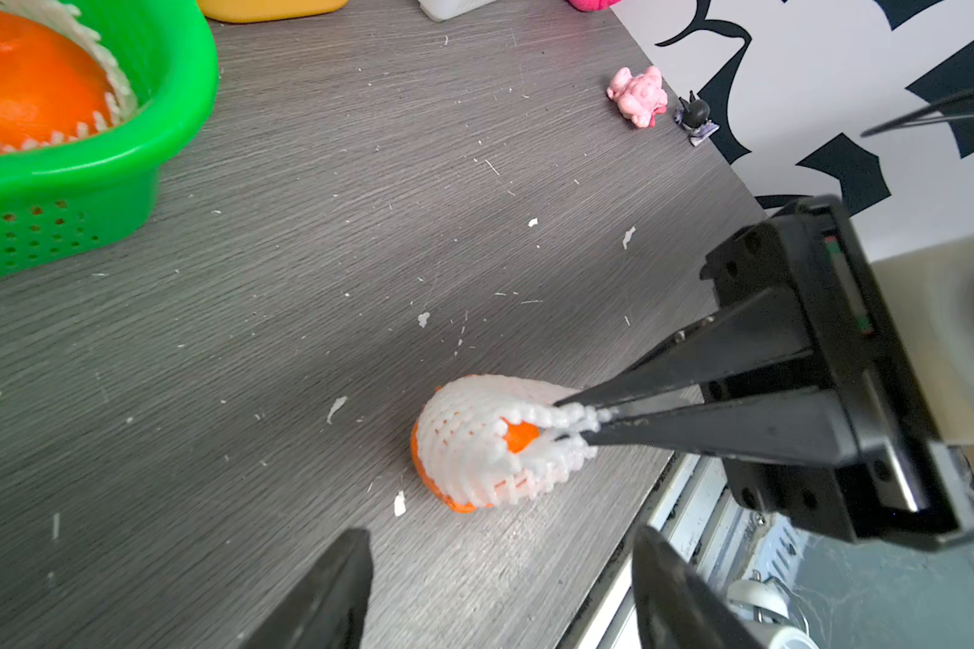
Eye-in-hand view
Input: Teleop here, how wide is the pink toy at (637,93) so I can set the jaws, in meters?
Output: I'd say 0.070 m.
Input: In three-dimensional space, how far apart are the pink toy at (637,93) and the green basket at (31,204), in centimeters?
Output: roughly 50.1 cm
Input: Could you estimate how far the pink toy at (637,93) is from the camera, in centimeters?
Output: Somewhere near 46.3 cm.
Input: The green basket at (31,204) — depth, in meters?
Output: Looks like 0.126 m.
